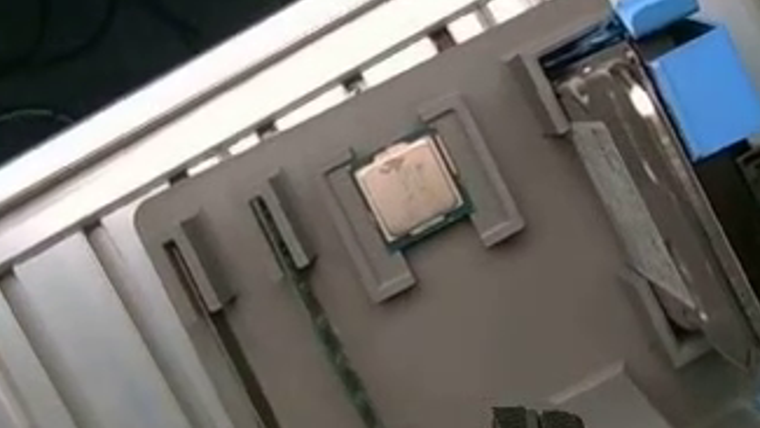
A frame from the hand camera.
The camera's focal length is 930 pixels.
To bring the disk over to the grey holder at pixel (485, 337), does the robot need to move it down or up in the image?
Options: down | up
down
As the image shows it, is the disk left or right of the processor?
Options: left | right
right
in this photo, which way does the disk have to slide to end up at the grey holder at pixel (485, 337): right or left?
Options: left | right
left
